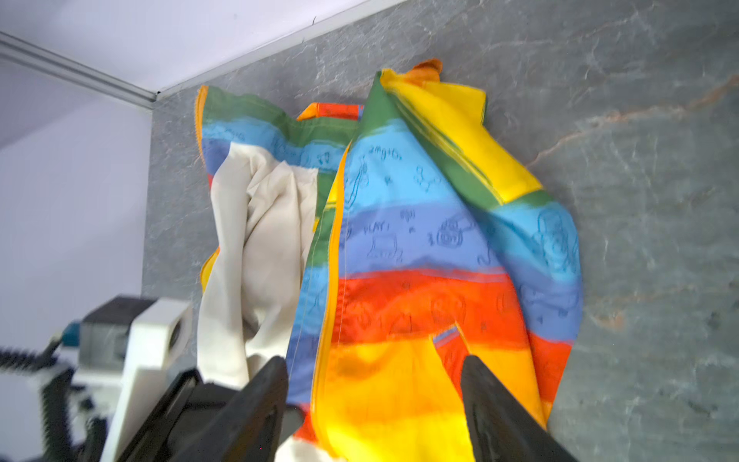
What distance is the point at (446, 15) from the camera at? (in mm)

272 mm, roughly.

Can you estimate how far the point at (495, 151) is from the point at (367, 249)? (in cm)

~12.1 cm

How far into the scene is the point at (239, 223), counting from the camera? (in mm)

That's 308 mm.

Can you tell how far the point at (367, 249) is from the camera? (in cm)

About 20.8 cm.

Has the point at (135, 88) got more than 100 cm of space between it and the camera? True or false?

false

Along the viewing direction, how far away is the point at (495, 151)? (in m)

Maybe 0.197 m.

